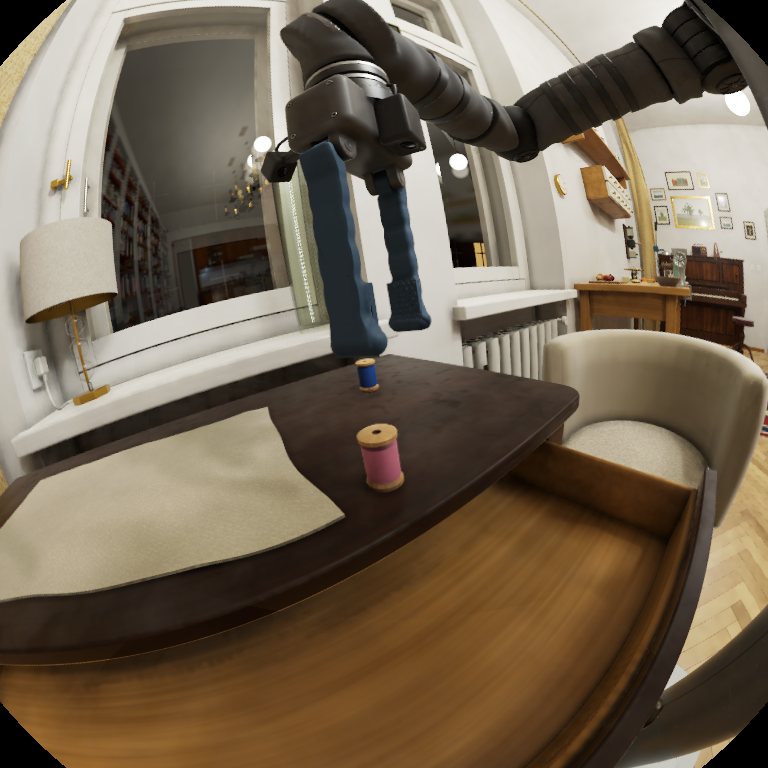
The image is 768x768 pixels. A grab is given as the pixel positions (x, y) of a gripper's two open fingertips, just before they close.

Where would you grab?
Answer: [[349, 474], [416, 463]]

